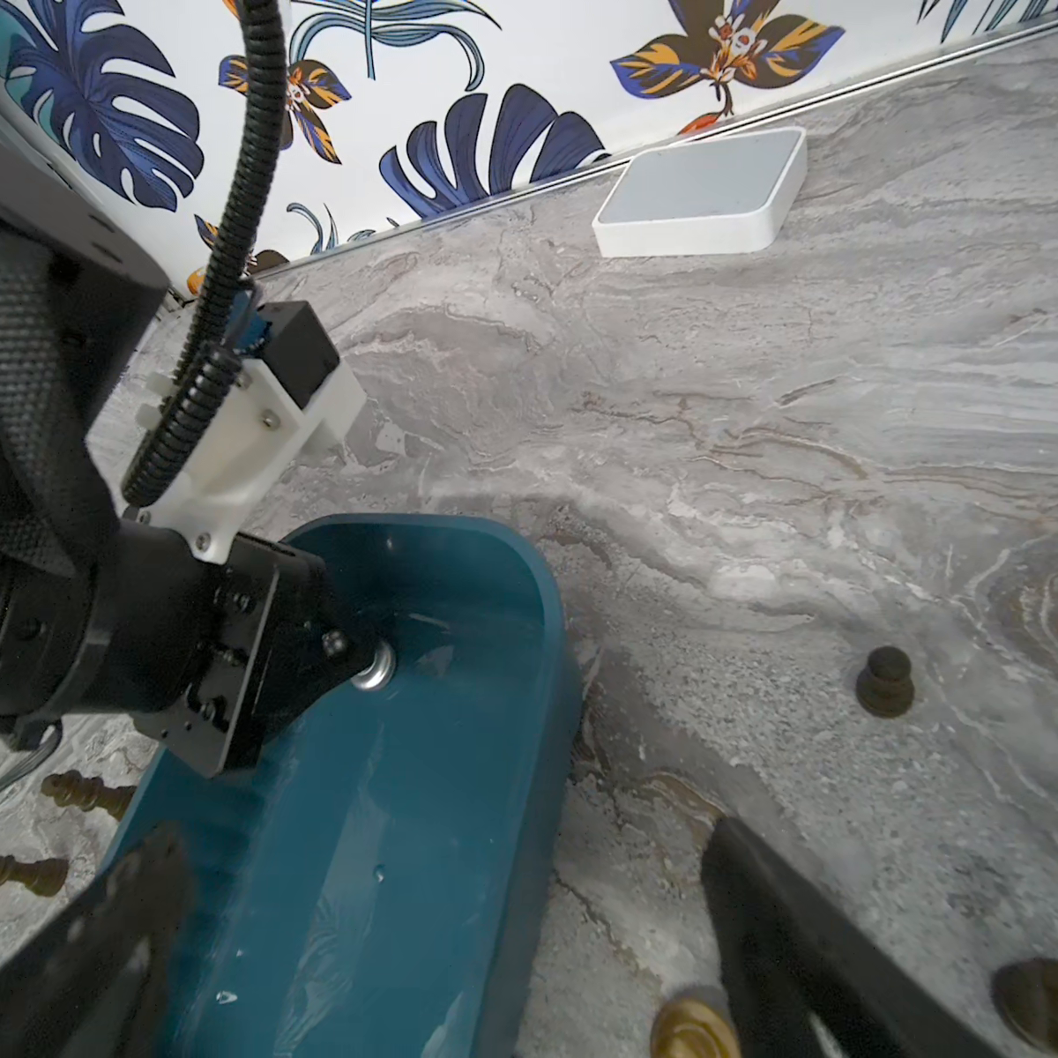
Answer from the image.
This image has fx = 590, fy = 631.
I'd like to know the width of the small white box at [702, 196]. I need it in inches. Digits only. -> 4.2
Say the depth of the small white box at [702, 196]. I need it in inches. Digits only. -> 13.4
